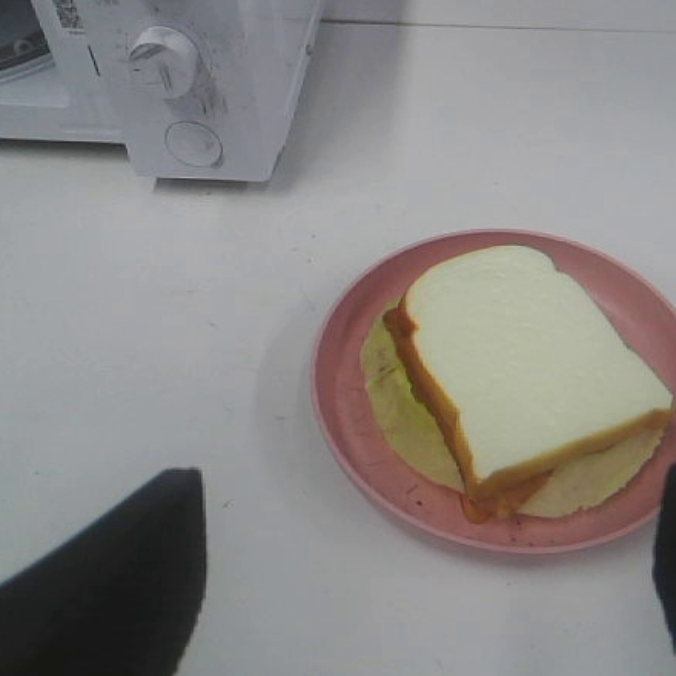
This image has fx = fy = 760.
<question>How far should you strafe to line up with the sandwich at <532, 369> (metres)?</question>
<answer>0.054 metres to the right.</answer>
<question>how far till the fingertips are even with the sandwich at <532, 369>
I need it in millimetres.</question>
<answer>Approximately 241 millimetres.</answer>
